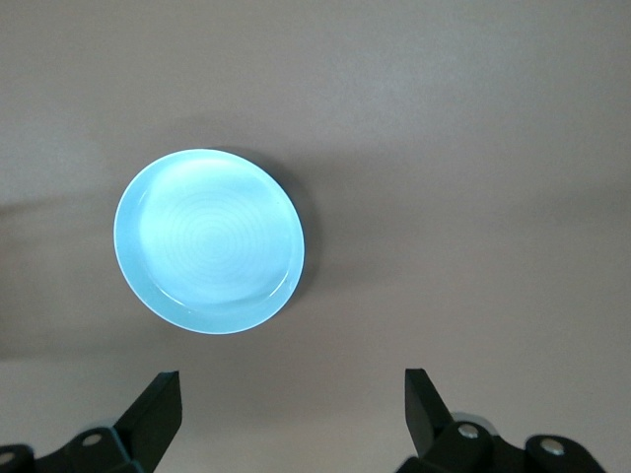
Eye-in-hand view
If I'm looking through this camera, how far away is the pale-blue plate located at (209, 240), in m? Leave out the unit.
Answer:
0.386
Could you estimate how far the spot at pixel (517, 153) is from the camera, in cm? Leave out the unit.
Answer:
34.7
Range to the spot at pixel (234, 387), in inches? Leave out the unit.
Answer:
17.0
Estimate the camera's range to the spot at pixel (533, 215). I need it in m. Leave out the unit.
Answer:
0.361
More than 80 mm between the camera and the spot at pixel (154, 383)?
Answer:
yes
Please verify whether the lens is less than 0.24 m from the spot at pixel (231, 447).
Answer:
no
